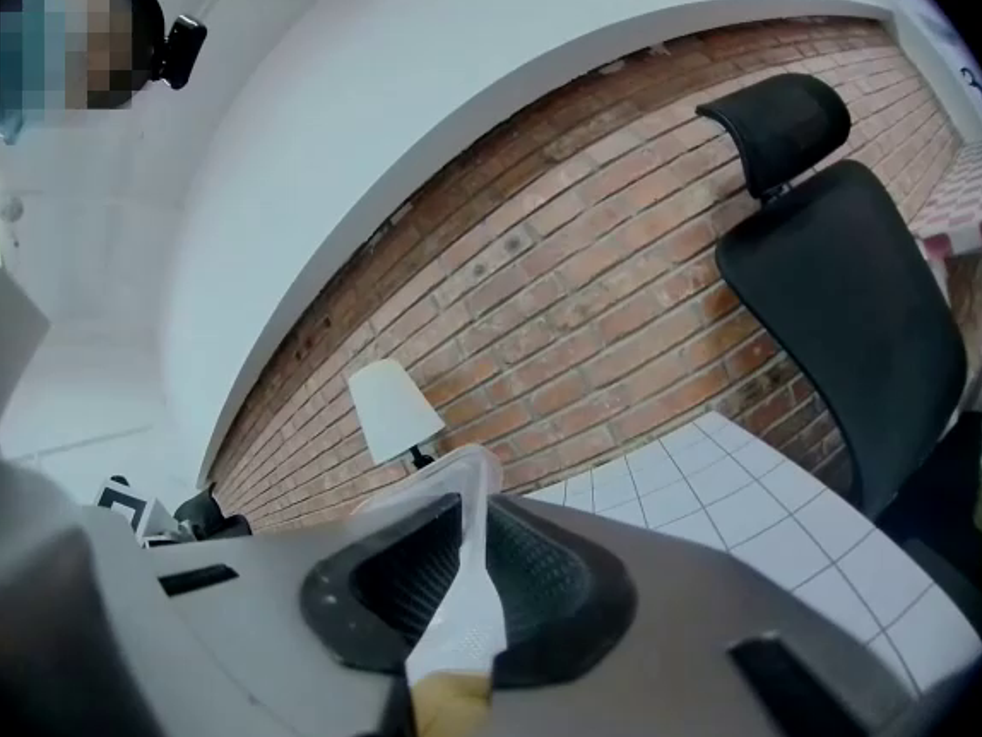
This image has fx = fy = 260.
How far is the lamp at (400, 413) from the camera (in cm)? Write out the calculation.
Real size: about 13.9 cm
Edges: (361, 428), (428, 403)
Size in pixels = sqrt((428 - 361)^2 + (428 - 403)^2) = 72 px
Distance = focal length * real size / size in pixels = 260 * 13.9 / 72 = 50.2 cm
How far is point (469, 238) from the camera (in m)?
0.514
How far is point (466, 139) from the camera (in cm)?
41.9
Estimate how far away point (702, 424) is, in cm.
34.0
